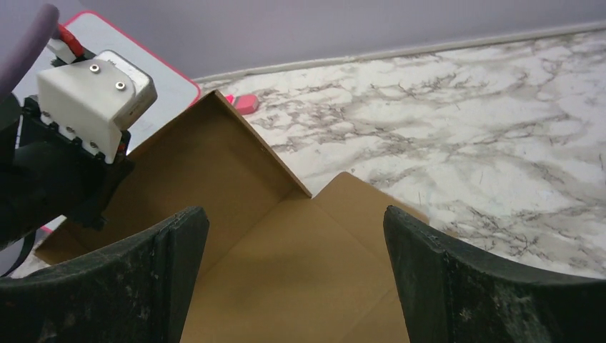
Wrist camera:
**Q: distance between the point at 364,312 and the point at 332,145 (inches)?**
11.1 inches

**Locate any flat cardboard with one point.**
286,271

